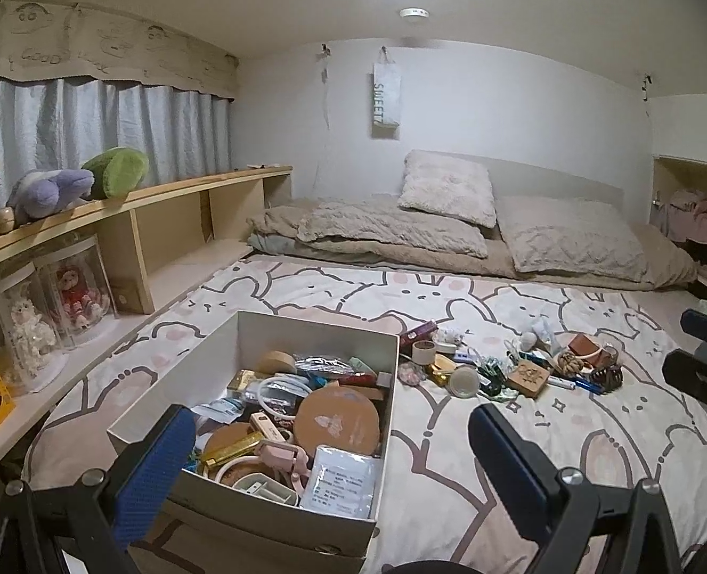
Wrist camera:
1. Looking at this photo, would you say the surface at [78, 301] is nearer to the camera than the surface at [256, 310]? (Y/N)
Y
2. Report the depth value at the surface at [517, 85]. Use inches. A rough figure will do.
roughly 46 inches
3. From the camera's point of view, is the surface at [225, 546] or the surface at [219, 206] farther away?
the surface at [219, 206]
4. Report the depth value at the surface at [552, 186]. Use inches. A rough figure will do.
roughly 51 inches
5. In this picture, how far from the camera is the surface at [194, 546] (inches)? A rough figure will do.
roughly 9 inches
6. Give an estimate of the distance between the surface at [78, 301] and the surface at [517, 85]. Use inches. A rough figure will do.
roughly 70 inches
